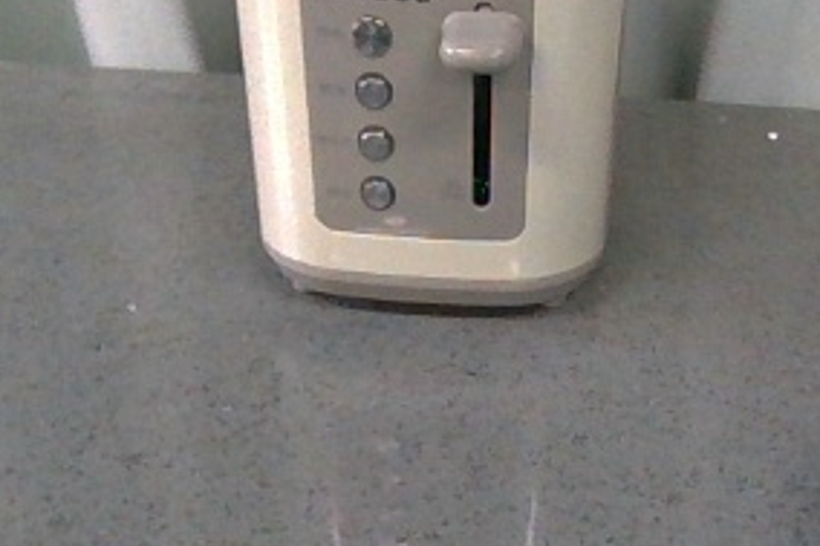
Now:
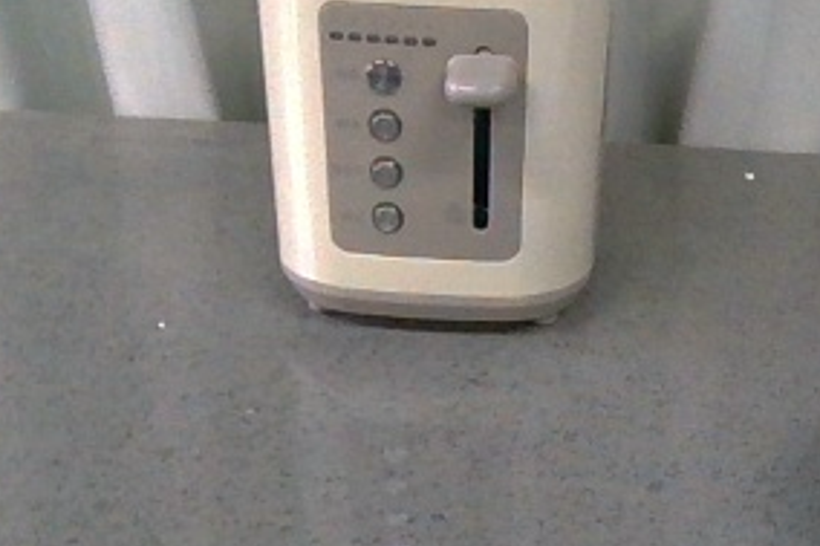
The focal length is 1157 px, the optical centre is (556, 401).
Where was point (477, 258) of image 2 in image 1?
[477, 237]
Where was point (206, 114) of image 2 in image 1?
[187, 64]
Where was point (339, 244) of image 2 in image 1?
[324, 221]
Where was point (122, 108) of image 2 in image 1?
[98, 57]
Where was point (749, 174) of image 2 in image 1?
[772, 134]
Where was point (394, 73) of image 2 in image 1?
[383, 32]
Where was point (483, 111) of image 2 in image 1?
[483, 76]
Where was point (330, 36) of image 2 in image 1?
out of view
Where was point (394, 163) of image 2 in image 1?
[384, 132]
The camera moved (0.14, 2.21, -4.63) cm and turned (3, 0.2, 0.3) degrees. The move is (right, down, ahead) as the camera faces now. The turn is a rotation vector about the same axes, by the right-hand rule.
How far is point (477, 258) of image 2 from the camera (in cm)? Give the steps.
Match in image 1: (477, 237)
Lens distortion: small
Corrected for the turn = (477, 237) rotated by (-3, -0.2, -0.3) degrees = (473, 299)
Disparity in y = 299 − 258 = 41 px
Pixels from centre = 299 − 401 = -102 px
Depth = (focal length × move down − pixels from centre × move ahead) ÷ disparity = (1157 × 2.21 − (-102) × (-4.63)) ÷ 41 = (2556.97 − 472.26) ÷ 41 = 2084.71 ÷ 41 = 50.8 cm
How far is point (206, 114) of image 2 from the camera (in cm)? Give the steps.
Match in image 1: (187, 64)
Lens distortion: small
Corrected for the turn = (187, 64) rotated by (-3, -0.2, -0.3) degrees = (186, 130)
Disparity in x = 186 − 206 = -20 px
Pixels from centre = 186 − 556 = -370 px
Depth = (focal length × move right − pixels from centre × move ahead) ÷ disparity = (1157 × 0.14 − (-370) × (-4.63)) ÷ (-20) = (161.98 − 1713.1) ÷ (-20) = -1551.12 ÷ (-20) = 77.6 cm
